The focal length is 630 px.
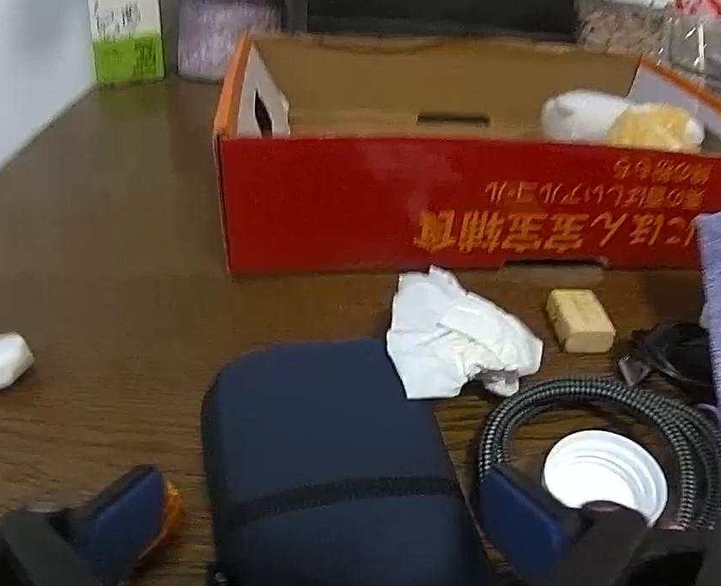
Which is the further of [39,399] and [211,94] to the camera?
[211,94]

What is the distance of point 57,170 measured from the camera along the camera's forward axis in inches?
15.94

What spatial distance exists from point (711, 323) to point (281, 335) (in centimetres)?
18.1

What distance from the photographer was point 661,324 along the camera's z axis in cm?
25.4

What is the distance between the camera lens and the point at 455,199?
11.03 inches

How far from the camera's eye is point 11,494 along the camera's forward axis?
184 mm

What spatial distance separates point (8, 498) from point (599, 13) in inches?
24.49

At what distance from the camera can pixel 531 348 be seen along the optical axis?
22.8cm

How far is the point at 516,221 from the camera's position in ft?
0.955

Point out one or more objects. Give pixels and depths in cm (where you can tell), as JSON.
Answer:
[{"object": "braided cable coil", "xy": [609, 420]}, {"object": "crumpled tissue", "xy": [452, 332], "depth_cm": 21.2}, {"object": "wood-grain tabletop", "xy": [59, 293], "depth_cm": 28.3}, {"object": "navy pouch", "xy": [330, 472], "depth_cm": 16.6}, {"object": "red cardboard box", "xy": [414, 222], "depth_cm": 28.5}]

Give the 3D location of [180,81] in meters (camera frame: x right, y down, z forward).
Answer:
(-0.178, -0.214, 0.594)

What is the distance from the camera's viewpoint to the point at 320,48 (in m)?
0.452

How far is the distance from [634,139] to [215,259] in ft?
0.833

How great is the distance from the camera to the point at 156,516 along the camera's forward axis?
13.0cm

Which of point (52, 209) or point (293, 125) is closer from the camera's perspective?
point (52, 209)

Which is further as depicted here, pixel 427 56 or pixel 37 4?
pixel 37 4

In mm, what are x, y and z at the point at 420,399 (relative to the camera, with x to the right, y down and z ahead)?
(19, 33, 194)

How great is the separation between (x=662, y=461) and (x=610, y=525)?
11.5 centimetres
